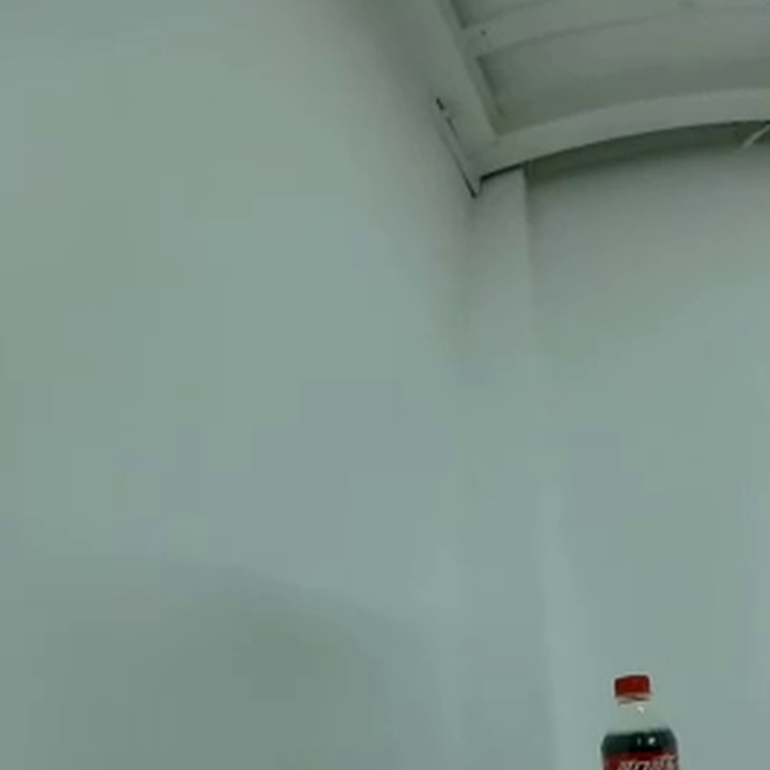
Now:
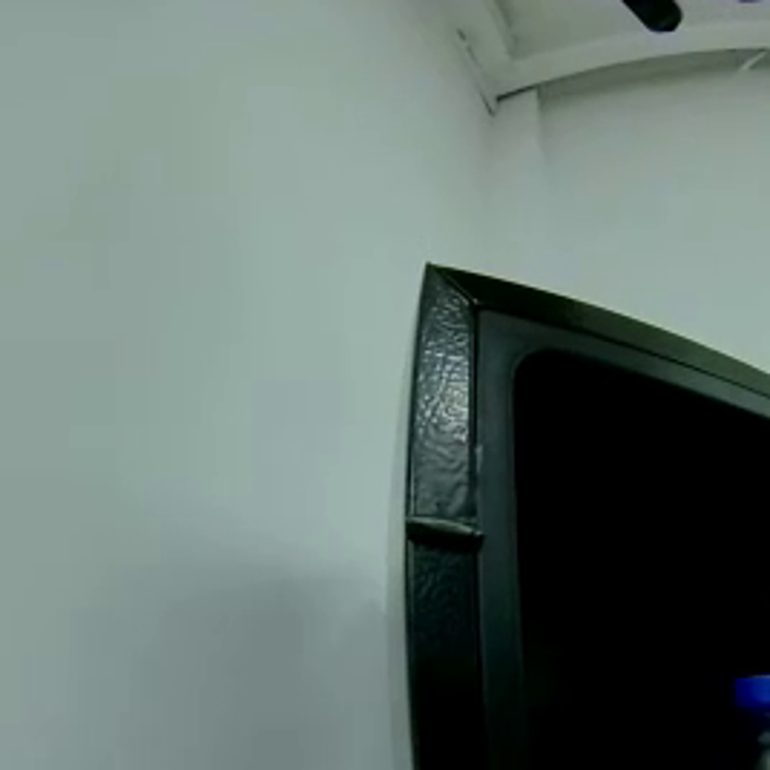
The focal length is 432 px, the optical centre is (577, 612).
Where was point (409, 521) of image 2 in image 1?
moved
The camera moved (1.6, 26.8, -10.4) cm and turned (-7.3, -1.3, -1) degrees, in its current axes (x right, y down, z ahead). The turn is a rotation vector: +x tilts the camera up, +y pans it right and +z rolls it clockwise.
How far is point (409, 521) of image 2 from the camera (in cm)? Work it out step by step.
Same point in image 1: it moved, so can't triangulate
Depth by eye ≈ 12.8 cm
